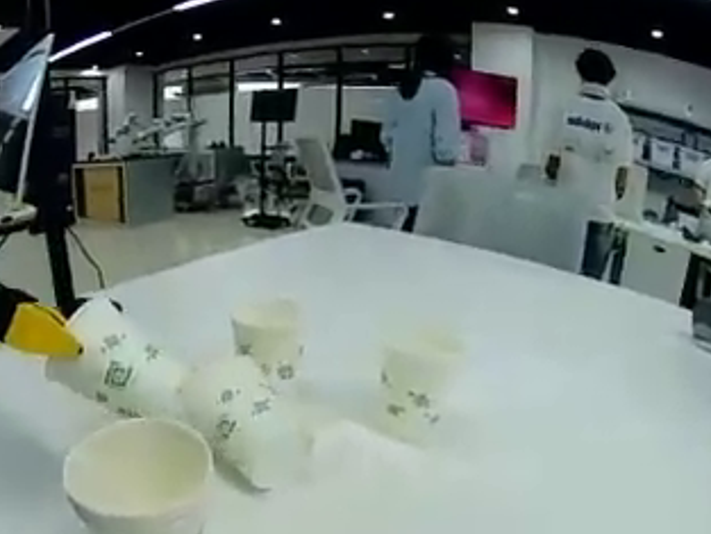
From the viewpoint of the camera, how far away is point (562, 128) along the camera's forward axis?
2204mm

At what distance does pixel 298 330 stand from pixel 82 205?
17.880 feet

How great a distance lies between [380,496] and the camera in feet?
1.046

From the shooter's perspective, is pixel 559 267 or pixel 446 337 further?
pixel 559 267

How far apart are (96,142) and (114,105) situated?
1.770 feet

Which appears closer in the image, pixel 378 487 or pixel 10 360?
pixel 378 487

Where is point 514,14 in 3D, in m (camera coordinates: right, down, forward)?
(1.827, -2.756, 4.484)

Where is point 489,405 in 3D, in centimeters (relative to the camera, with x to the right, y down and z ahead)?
(14.1, 13.5, 46.0)

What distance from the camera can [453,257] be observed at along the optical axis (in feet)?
3.523

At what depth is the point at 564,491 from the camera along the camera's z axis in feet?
1.100

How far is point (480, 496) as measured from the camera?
32.7 centimetres

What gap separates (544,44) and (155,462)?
5583mm

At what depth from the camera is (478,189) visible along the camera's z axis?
120.7 cm

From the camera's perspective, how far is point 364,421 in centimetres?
41.2

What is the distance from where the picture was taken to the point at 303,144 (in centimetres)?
230.5

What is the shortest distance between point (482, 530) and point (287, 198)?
5.289m

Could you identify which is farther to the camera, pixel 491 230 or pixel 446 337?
pixel 491 230

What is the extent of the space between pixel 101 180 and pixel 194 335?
494.9 cm

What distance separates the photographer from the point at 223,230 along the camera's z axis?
4633 mm

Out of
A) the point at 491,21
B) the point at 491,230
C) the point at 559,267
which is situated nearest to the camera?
the point at 559,267

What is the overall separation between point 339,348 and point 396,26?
5.749 m

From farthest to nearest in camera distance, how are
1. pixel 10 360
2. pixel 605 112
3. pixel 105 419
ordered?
pixel 605 112 > pixel 10 360 > pixel 105 419

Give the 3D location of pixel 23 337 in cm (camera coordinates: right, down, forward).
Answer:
(-19.7, 3.7, 23.4)
